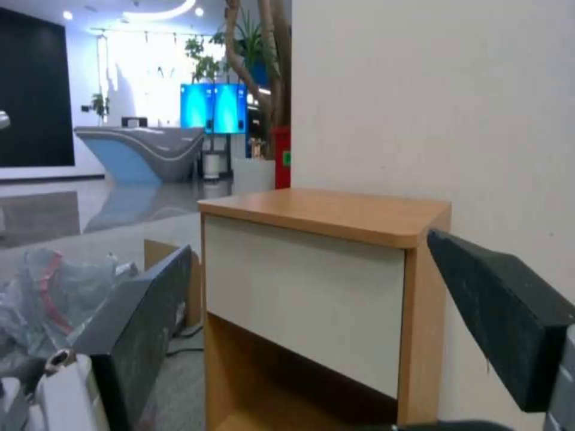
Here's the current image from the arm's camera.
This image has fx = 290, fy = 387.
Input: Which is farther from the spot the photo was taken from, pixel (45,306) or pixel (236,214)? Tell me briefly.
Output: Looks like pixel (45,306).
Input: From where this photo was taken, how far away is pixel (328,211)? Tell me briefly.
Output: Maybe 47.6 cm.
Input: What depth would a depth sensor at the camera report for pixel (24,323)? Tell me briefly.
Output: 77.6 cm, roughly.
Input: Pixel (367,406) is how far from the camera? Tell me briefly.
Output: Its depth is about 68.4 cm.
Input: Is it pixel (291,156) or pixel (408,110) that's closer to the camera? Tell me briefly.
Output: Pixel (408,110), it seems.
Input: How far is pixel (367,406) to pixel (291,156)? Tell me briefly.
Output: Looks like 51.0 cm.
